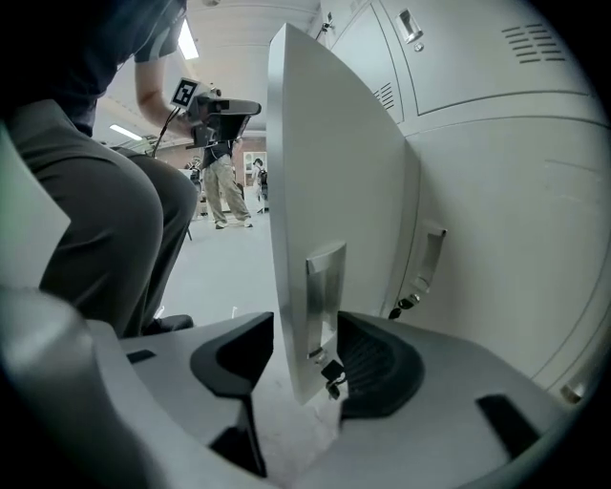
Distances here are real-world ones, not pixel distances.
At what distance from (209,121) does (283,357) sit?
0.588 m

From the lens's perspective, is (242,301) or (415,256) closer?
(415,256)

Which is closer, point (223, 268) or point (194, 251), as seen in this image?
point (223, 268)

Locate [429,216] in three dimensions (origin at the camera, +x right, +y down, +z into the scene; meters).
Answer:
(0.185, -0.040, 0.172)

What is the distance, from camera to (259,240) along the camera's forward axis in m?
1.347

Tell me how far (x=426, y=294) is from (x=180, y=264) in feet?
4.119

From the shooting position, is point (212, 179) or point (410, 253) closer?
point (410, 253)

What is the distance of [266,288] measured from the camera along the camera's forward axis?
2.010 feet

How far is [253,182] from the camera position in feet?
12.894

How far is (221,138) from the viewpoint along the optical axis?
0.811 ft

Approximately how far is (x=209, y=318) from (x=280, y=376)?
1.105ft

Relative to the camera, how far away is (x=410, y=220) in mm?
199

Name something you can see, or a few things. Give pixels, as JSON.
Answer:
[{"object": "ceiling lamp", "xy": [188, 39]}]

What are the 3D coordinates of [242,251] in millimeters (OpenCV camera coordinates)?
(-477, 66, 1066)

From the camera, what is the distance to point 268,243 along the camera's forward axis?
1.271m

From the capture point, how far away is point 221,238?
1444 mm

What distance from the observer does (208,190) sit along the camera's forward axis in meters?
1.698

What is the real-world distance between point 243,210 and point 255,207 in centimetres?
217.6
